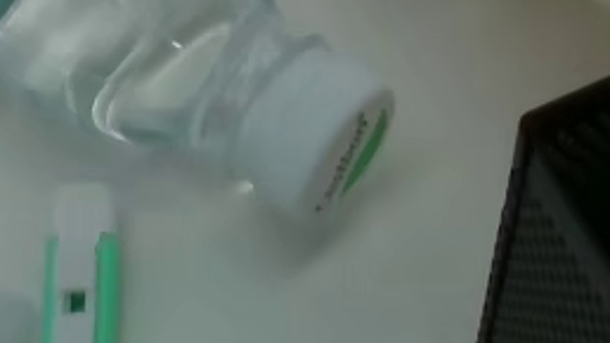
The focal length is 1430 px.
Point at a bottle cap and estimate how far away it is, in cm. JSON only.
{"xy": [318, 126], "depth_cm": 27.1}
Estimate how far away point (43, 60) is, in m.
0.292
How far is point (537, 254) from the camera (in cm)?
20.5
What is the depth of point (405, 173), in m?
0.313
